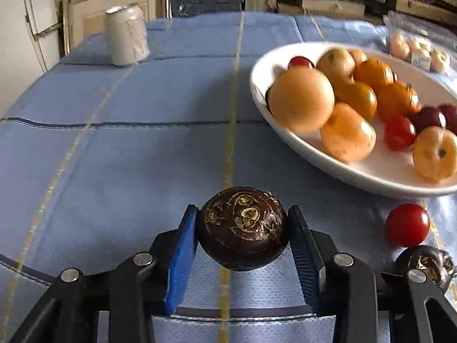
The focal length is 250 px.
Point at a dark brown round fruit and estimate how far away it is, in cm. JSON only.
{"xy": [242, 230], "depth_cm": 10.2}
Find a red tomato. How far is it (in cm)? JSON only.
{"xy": [406, 224], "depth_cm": 13.1}
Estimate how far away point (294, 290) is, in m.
0.129
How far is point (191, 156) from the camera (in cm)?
20.6
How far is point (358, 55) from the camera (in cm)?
27.4
